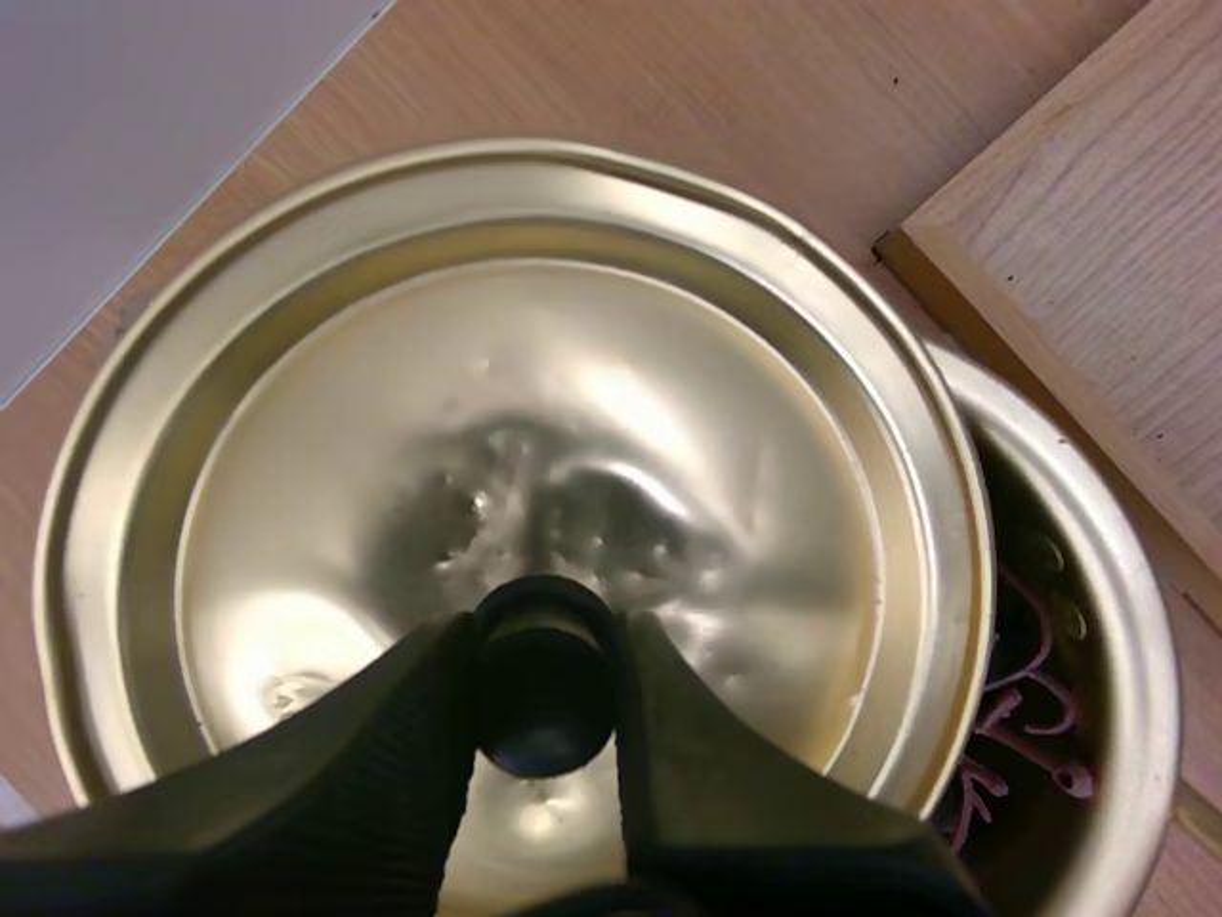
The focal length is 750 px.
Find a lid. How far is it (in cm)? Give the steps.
Location: (472, 367)
Opposite edges: (62, 465), (978, 482)
Size in the image = √((978 − 62)² + (482 − 465)²) = 916 px
Physical size ≈ 15.6 cm
Distance = focal length × physical size ÷ size in the image = 750 × 15.6 ÷ 916 = 12.8 cm
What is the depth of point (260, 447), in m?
0.13
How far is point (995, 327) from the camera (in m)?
0.18
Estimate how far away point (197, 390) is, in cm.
12.8
